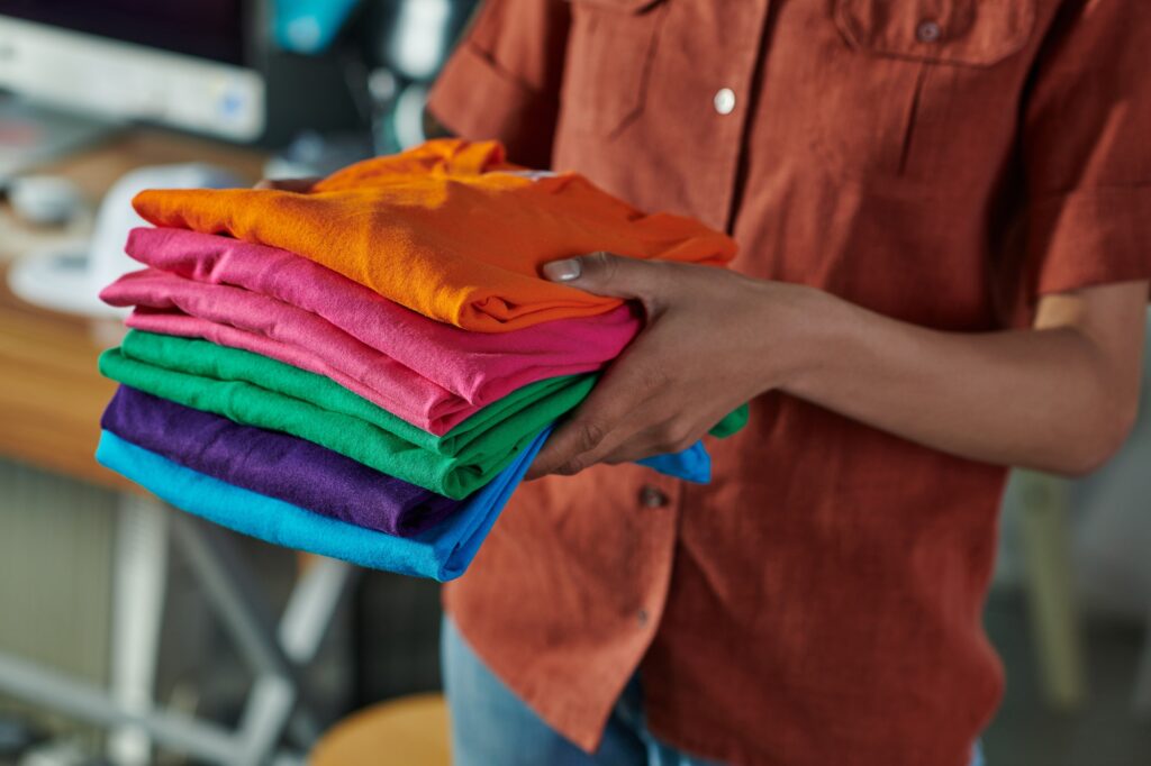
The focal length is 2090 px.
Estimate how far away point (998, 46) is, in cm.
131.8
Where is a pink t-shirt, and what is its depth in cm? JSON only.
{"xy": [350, 329], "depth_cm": 116.2}
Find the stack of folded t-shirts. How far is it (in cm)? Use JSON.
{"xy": [373, 347], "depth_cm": 116.4}
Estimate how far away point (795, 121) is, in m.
1.369
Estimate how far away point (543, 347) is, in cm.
118.2
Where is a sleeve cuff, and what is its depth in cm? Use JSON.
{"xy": [494, 107], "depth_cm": 155.6}
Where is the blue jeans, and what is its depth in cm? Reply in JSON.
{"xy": [532, 737], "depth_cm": 148.5}
